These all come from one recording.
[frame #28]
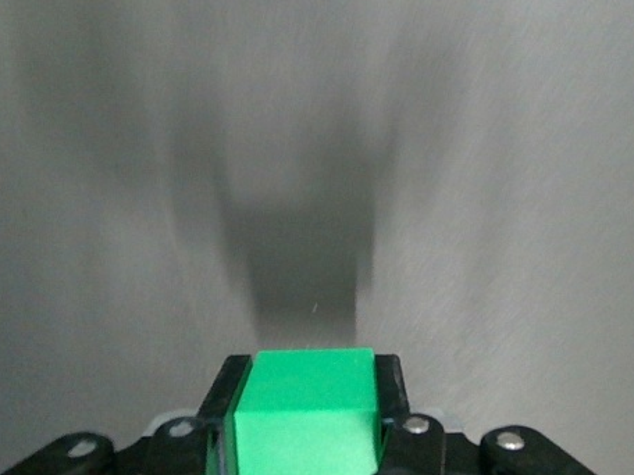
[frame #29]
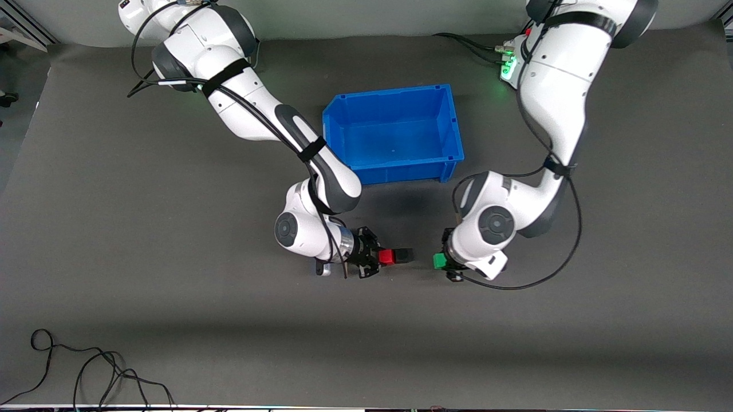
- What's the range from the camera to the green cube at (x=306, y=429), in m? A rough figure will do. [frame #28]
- Approx. 0.13 m
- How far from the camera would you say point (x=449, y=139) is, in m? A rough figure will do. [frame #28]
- Approx. 0.17 m
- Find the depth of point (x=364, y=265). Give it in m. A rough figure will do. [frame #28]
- Approx. 0.19 m
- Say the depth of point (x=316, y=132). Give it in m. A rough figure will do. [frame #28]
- Approx. 0.17 m
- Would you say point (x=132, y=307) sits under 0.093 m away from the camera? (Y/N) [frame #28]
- N
